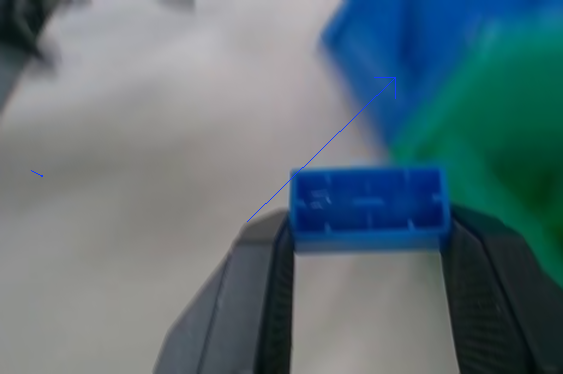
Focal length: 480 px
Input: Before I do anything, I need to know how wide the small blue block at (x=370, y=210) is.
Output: 1.7 centimeters.
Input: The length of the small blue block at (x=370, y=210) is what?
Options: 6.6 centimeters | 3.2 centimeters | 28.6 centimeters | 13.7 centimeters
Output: 3.2 centimeters
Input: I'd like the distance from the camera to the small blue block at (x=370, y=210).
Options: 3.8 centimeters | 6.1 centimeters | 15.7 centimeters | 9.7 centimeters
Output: 9.7 centimeters
